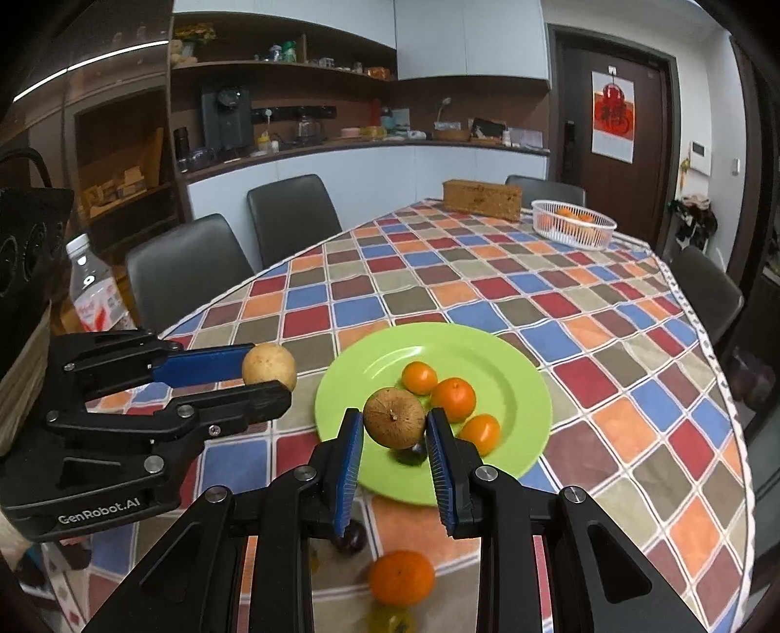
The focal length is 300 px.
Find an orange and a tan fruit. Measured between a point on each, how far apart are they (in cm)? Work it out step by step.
Orange: at (402, 579), depth ~ 13.0 cm
Tan fruit: at (394, 416), depth ~ 11.8 cm
Gap across the image ~ 10.6 cm
Depth gap = 13.0 - 11.8 = 1.2 cm
Distance = sqrt(gap across the image**2 + depth gap**2) = sqrt(10.6**2 + 1.2**2) = 10.7 cm
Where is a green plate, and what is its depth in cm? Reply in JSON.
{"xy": [510, 387], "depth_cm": 27.6}
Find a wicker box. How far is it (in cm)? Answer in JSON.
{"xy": [467, 196], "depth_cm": 85.0}
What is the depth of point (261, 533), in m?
0.051
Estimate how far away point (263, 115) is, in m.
1.149
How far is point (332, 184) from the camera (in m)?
1.262
